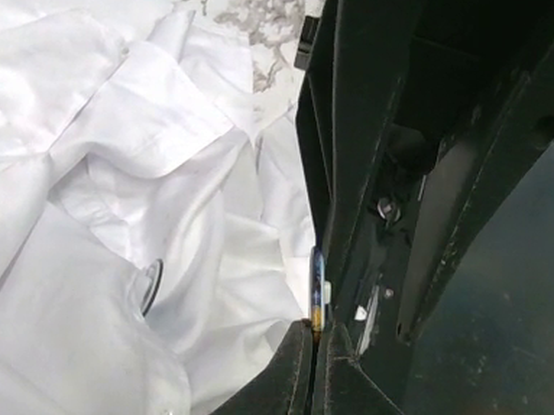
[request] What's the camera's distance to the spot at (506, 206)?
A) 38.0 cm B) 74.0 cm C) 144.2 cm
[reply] B)
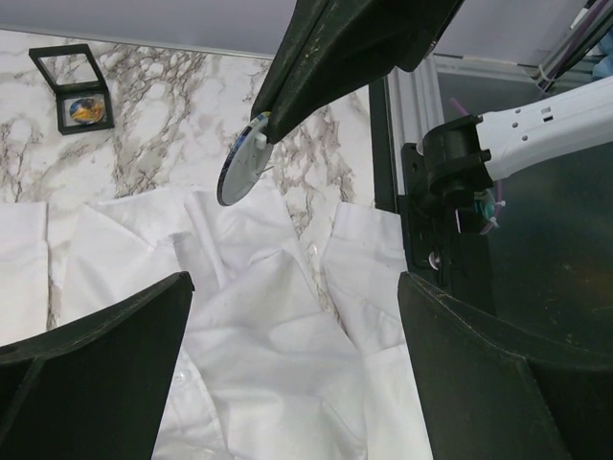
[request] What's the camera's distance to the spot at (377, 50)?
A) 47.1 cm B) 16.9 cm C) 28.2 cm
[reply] B)
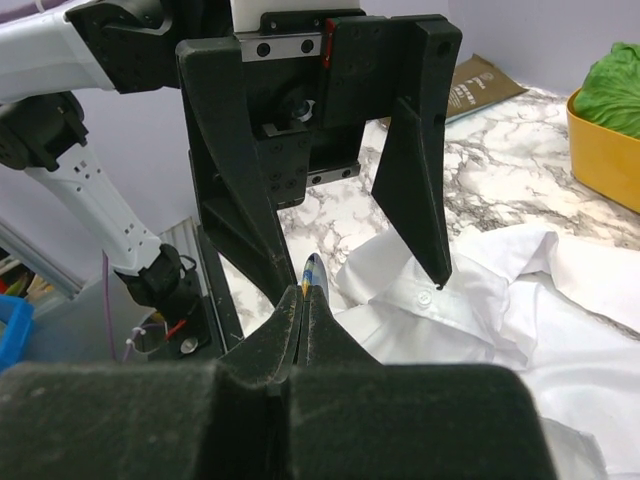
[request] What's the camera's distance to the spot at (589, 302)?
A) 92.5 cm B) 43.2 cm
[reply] B)
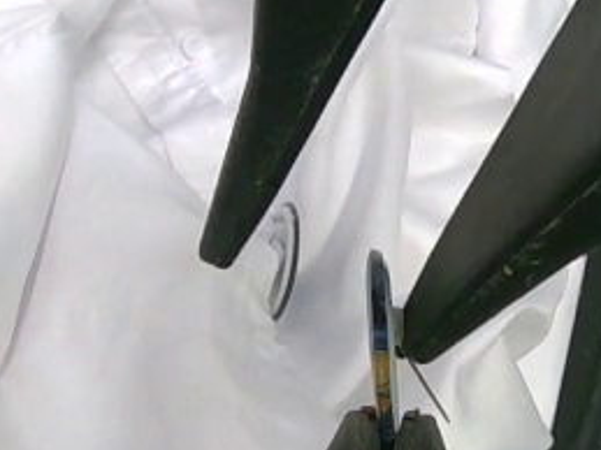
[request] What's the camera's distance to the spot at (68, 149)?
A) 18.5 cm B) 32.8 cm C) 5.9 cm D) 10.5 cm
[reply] B)
